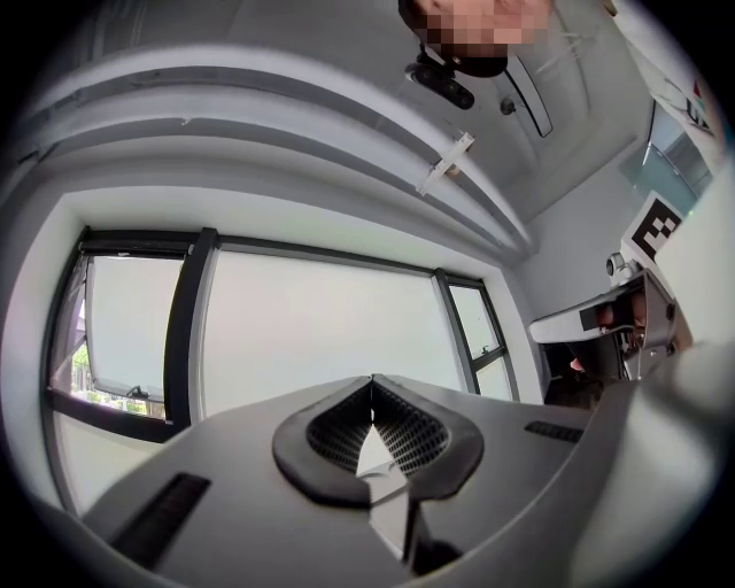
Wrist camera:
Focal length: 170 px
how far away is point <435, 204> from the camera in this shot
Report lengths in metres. The depth is 1.101 m.
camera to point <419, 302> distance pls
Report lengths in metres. Depth: 1.294 m.
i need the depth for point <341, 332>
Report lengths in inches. 34.9 in or so.
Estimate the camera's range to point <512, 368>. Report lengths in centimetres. I'd estimate 150.7 cm.
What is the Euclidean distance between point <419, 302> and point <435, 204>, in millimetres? I get 726 mm.
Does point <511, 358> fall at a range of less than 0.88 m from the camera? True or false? false
